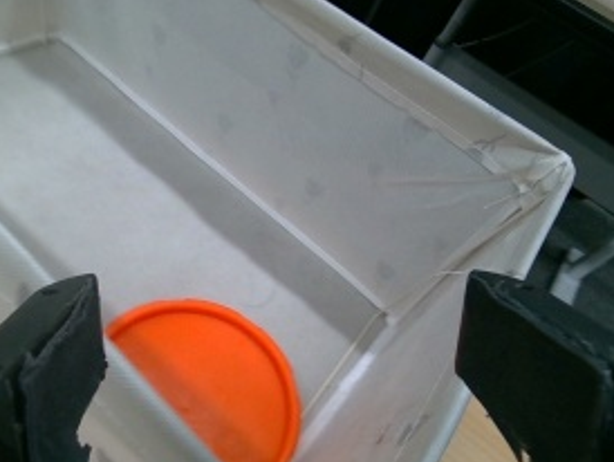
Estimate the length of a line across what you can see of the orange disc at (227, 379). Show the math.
Real size ≈ 13.4 cm
Opposite edges: (157, 302), (293, 451)
Size in pixels = sqrt((293 - 157)^2 + (451 - 302)^2) = 202 px
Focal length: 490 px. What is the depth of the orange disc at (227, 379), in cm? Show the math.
Distance from the camera = focal length * real size / size in pixels = 490 * 13.4 / 202 = 32.5 cm
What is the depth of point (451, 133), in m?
0.32
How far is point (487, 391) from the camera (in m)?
0.09
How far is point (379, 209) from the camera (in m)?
0.38
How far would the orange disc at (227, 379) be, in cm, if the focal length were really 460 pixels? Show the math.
Distance from the camera = focal length * real size / size in pixels = 460 * 13.4 / 202 = 30.5 cm
